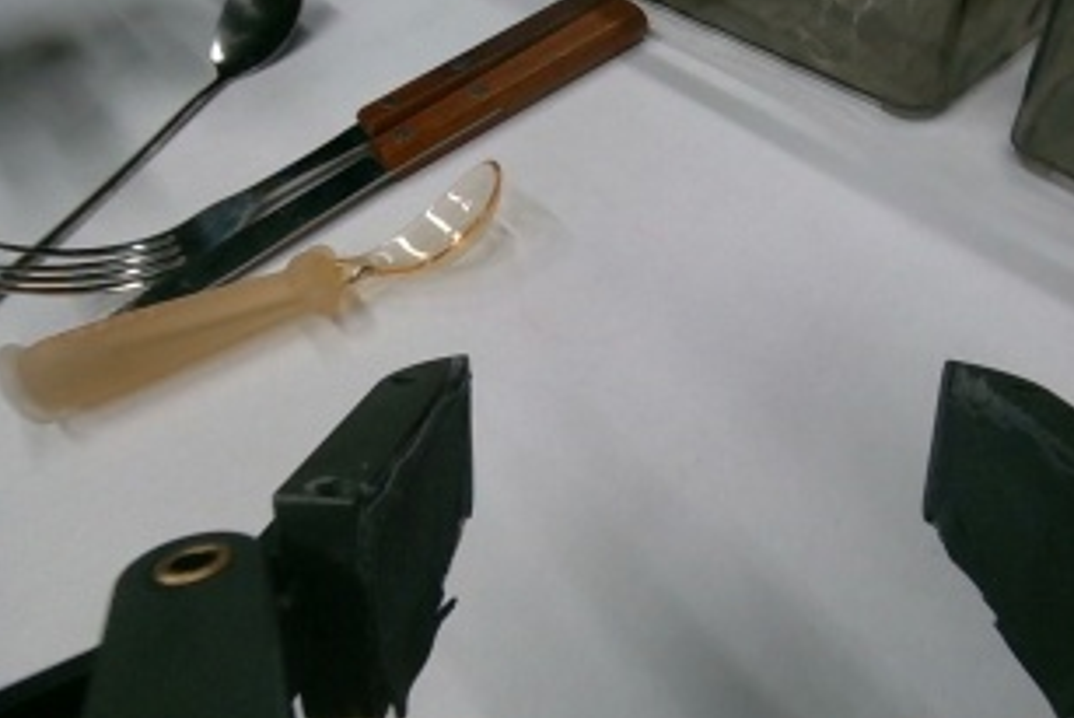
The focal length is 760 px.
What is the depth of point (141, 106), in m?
0.284
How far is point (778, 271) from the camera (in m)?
0.179
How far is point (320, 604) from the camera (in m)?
0.066
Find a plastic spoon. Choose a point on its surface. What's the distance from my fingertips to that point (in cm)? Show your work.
Where the fingertips would meet: pixel (685, 395), depth ~ 11.2 cm
Plastic spoon: pixel (61, 376), depth ~ 17.9 cm
Ahead = object depth - fingertip depth = 17.9 - 11.2 = 6.7 cm
Right of the fingertips ~ -14.3 cm
Down from the fingertips ~ 0.0 cm
Total distance = sqrt(ahead**2 + right**2 + down**2) = sqrt(6.7**2 + (-14.3)**2 + 0.0**2) = 15.8 cm
